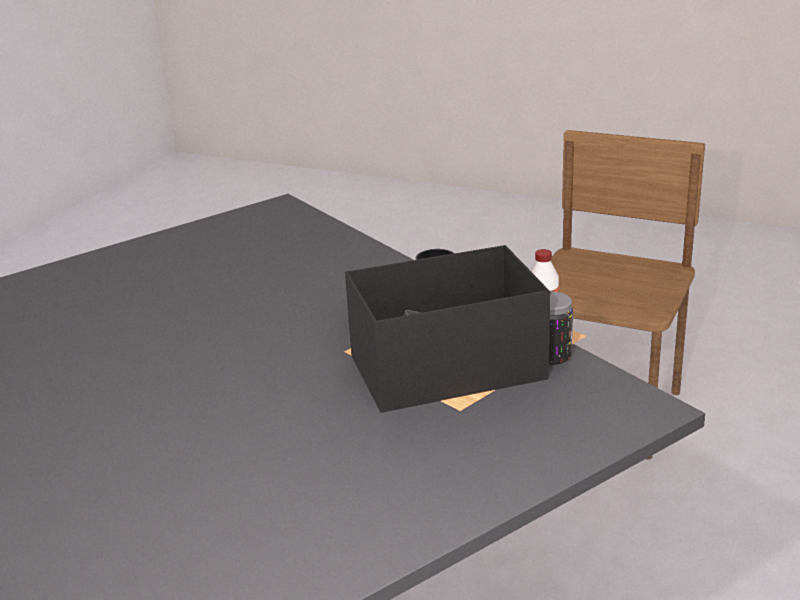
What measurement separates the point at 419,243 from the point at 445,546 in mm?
3208

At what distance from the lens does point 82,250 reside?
4692 mm

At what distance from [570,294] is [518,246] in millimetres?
1443

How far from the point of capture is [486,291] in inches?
75.77

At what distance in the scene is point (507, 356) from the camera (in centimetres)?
175.9

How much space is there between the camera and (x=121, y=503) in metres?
1.55

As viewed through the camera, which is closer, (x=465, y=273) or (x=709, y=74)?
(x=465, y=273)

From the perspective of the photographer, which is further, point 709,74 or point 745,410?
point 709,74

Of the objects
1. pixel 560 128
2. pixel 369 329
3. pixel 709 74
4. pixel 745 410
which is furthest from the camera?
pixel 560 128

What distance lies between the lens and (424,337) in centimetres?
169.6

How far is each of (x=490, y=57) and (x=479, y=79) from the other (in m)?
0.12

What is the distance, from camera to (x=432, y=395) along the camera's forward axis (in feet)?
5.74

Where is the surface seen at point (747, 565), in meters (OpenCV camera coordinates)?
(0.891, 0.681, 2.691)

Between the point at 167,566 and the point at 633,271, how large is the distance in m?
2.10

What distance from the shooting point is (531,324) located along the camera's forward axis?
1745 millimetres

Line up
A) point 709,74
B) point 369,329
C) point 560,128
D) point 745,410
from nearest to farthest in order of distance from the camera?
1. point 369,329
2. point 745,410
3. point 709,74
4. point 560,128

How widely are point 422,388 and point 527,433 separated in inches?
7.57

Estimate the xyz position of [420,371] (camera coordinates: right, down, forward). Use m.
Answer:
(0.034, 0.117, 1.722)

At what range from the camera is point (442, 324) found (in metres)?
1.70

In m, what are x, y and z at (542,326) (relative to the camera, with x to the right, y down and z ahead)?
(0.238, 0.044, 1.753)

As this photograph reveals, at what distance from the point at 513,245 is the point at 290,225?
2188mm

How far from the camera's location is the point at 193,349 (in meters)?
1.96
